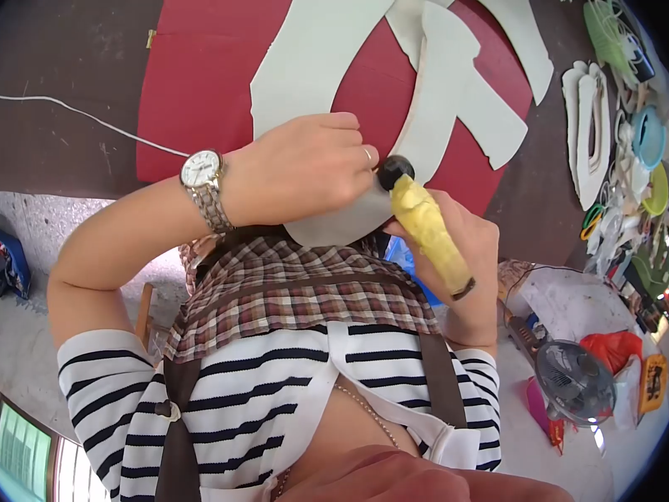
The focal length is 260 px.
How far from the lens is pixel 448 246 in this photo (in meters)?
0.155

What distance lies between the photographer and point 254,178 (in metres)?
0.160

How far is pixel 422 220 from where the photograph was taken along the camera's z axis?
0.168 meters

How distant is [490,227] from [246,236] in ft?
0.858

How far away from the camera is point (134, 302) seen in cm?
105.9

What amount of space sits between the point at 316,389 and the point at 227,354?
7.1 centimetres

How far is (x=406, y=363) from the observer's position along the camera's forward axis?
0.651ft

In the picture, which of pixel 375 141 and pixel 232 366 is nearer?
pixel 232 366

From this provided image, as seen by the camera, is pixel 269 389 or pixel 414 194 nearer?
pixel 269 389

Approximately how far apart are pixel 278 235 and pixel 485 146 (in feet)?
0.858

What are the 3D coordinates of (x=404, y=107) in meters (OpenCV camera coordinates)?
(0.068, -0.132, 0.206)

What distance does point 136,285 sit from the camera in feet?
3.379

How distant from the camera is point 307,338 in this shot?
182 millimetres

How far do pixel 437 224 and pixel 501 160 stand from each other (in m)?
0.188

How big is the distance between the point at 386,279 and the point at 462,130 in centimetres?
17.6

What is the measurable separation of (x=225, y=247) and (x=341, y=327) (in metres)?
0.203

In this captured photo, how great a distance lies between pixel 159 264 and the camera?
1017mm

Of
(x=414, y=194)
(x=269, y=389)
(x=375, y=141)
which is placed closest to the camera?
(x=269, y=389)

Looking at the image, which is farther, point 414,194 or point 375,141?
point 375,141

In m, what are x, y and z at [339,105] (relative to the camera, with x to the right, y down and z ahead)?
(0.006, -0.122, 0.193)

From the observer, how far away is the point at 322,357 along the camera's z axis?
0.584 ft

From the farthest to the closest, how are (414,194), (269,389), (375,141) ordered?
(375,141) → (414,194) → (269,389)

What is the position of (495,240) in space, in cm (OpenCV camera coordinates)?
(14.4, -0.8, 19.8)
